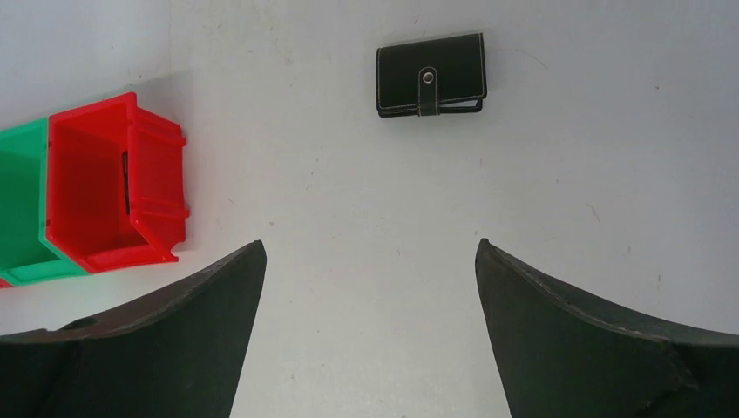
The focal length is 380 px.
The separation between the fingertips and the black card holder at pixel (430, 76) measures 25.4 centimeters.
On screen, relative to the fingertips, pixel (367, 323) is lower.
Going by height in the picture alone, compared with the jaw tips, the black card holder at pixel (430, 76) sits higher.
